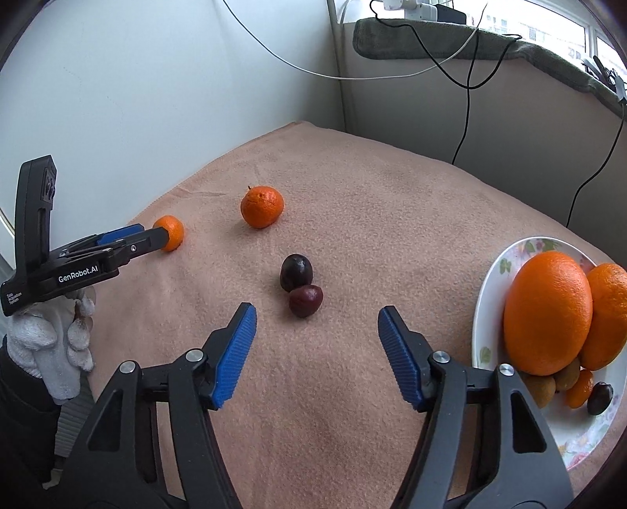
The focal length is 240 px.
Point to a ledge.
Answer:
(500,45)

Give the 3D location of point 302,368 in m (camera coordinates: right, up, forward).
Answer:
(-0.008, -0.075, 0.136)

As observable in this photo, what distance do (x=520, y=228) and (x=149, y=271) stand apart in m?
0.384

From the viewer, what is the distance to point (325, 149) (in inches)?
12.35

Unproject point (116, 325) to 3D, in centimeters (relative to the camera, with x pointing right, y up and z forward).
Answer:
(-19.4, -7.6, 16.9)

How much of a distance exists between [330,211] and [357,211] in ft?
0.084

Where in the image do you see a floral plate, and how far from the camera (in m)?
(486,298), 0.116 m

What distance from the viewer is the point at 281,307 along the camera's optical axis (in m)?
0.169

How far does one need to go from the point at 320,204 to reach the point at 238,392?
0.597 feet

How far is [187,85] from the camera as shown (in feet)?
0.778

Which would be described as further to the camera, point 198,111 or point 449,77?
point 198,111

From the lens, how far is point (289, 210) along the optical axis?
24.0cm

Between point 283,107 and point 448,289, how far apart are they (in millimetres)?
384

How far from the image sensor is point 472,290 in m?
0.150

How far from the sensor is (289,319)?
0.532 ft

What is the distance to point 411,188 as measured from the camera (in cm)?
23.3

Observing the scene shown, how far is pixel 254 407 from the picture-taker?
0.122m

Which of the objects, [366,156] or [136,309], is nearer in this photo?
[136,309]

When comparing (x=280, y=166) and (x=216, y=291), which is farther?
(x=280, y=166)
